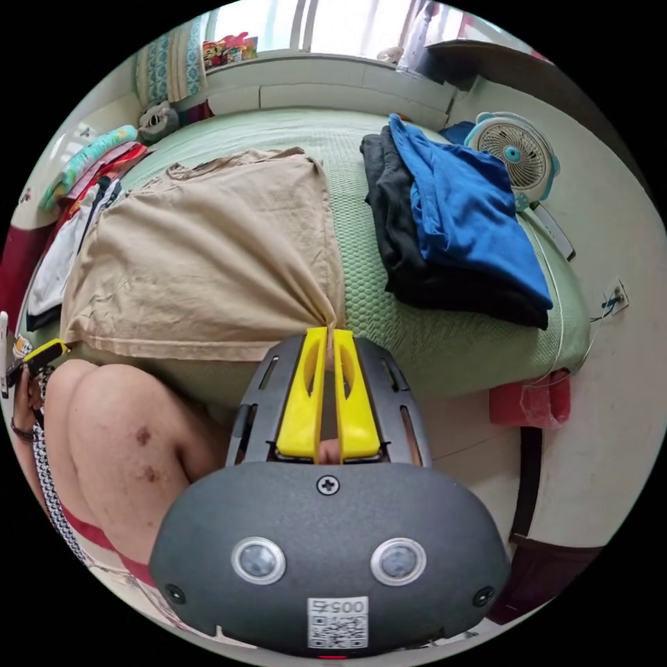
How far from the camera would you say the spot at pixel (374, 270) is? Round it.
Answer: about 18cm
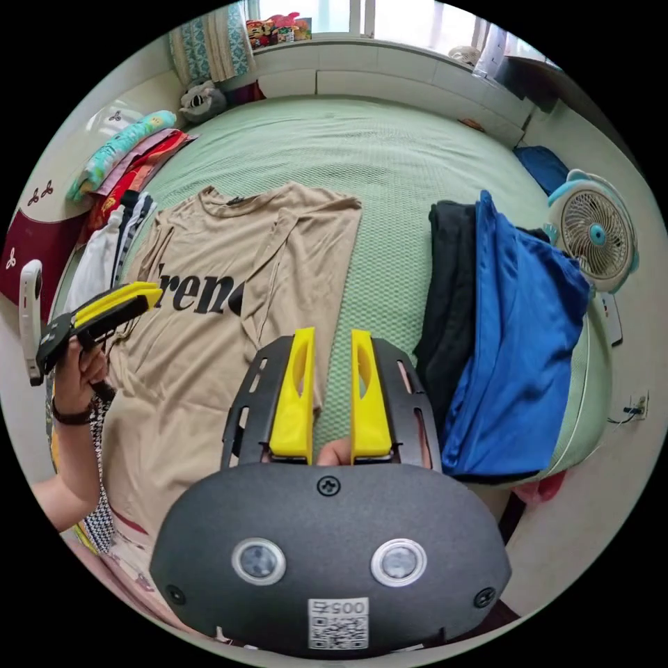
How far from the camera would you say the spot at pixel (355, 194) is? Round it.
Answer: about 27cm
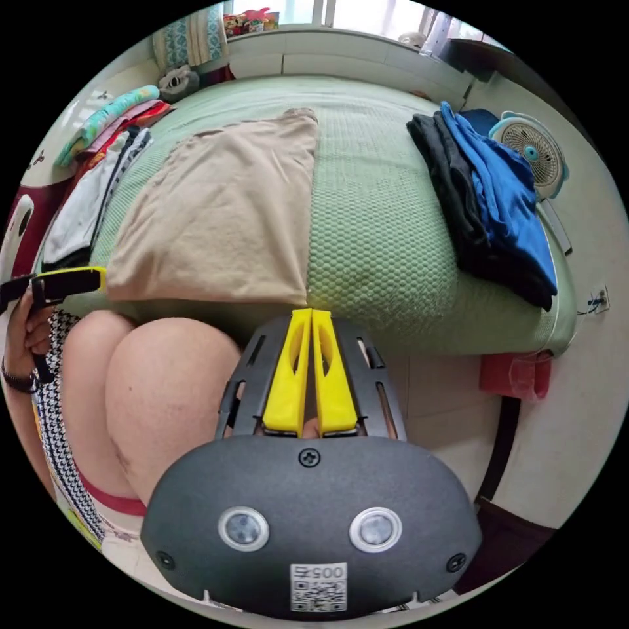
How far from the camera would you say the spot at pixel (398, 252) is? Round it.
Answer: about 16cm
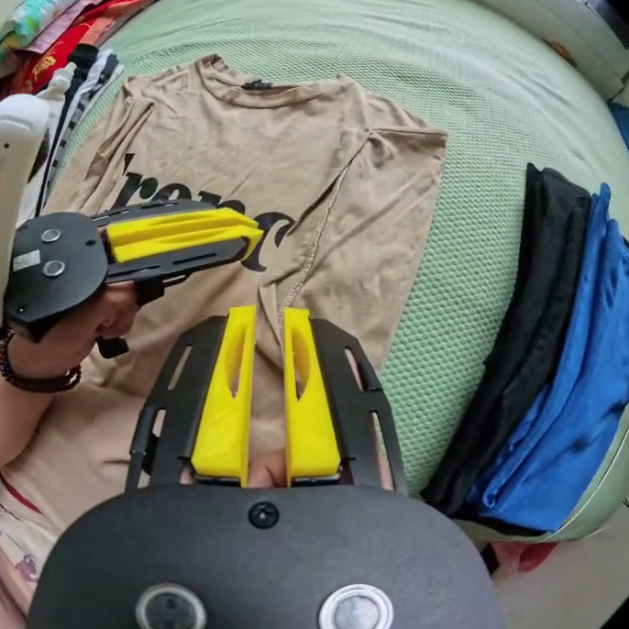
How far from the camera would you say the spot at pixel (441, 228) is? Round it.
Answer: about 22cm
